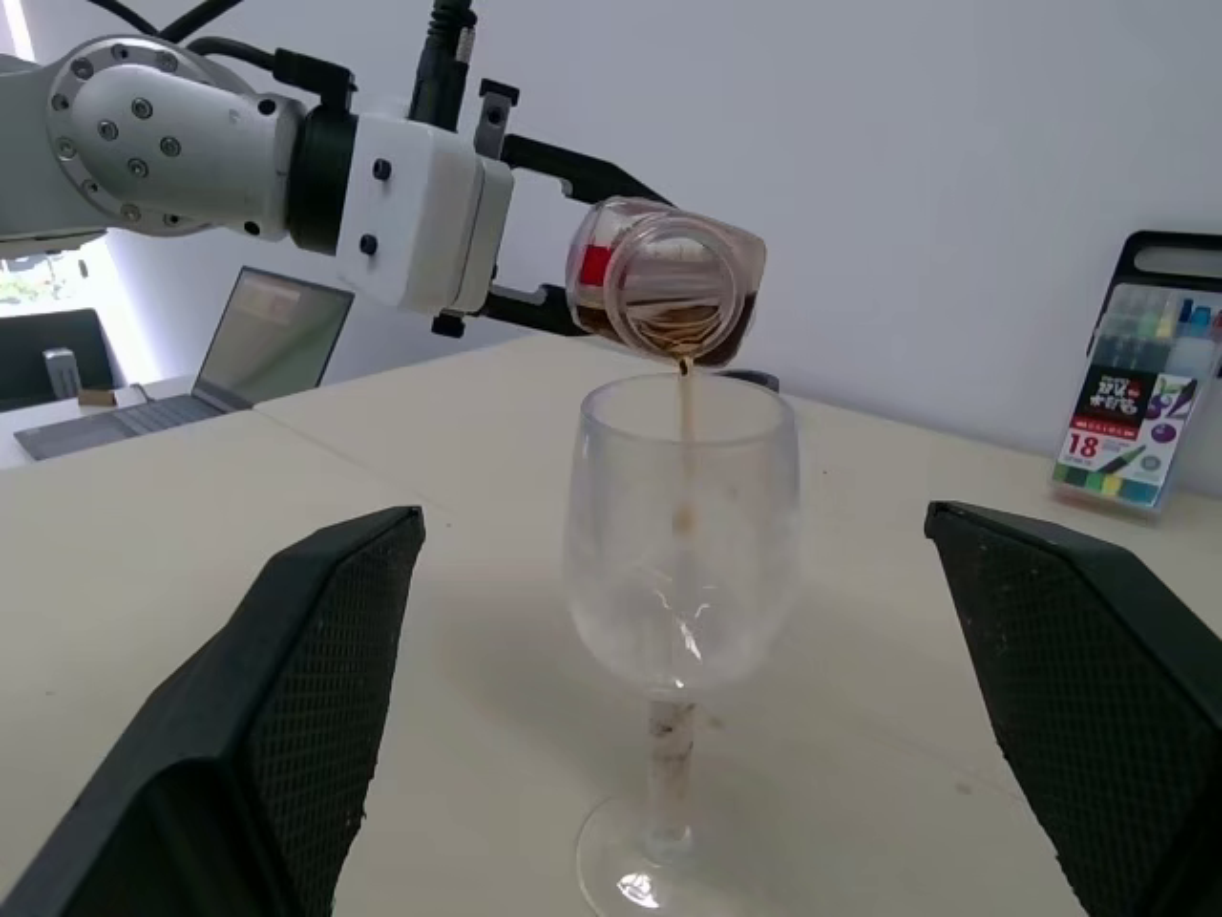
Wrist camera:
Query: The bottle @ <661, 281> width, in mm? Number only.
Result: 54
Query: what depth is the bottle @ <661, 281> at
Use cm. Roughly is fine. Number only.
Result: 21
